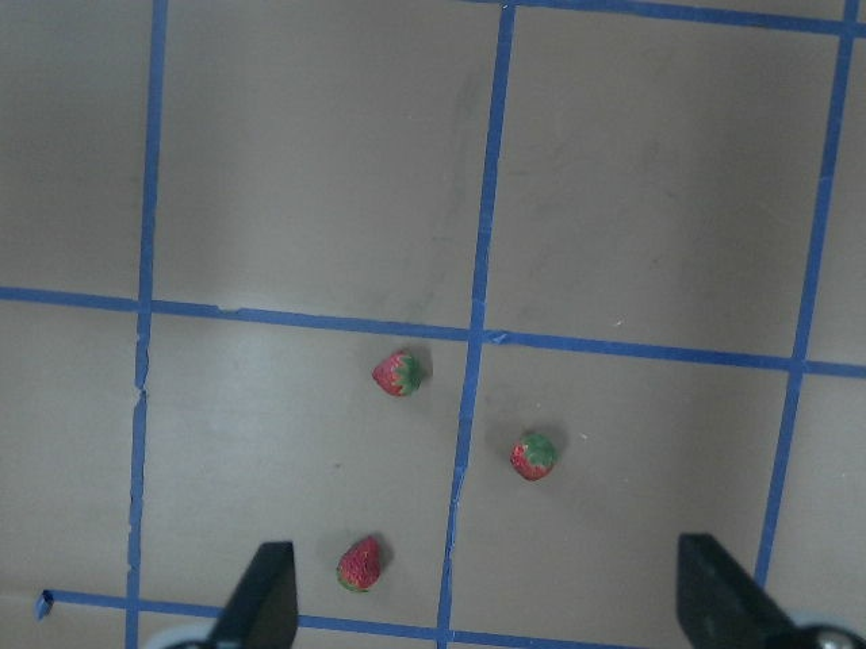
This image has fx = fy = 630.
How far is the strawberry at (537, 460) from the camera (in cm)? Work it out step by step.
Actual span ~ 3.0 cm
Edge pixels: (518, 440), (548, 471)
Apparent span = sqrt((548 - 518)**2 + (471 - 440)**2) = 43 px
Depth = focal length * actual span / apparent span = 630 * 3.0 / 43 = 44.0 cm
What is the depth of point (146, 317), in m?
0.462
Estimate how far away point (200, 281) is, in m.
0.458
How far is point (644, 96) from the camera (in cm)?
43.7
